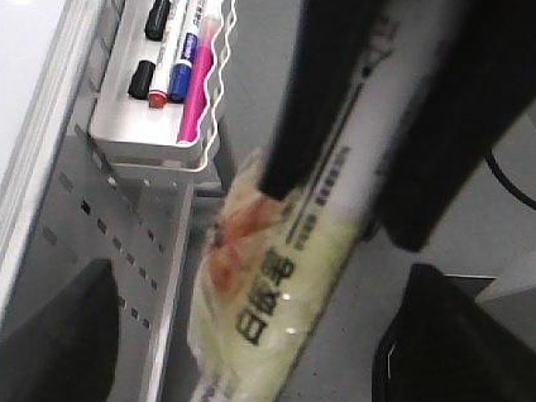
**Question:** How far do I need to slide sideways to line up with the white tray seen at (137, 134)?
1) right 9.2 cm
2) left 9.2 cm
**Answer:** 2

**Question:** how far the black cap seen at (142, 77) from gripper fingers
1) 41.7 cm
2) 9.4 cm
3) 19.8 cm
**Answer:** 1

**Question:** How far must the jaws travel forward to reach the level of the white tray seen at (137, 134)?
1) 8.8 cm
2) 4.3 cm
3) 17.8 cm
4) 36.4 cm
**Answer:** 4

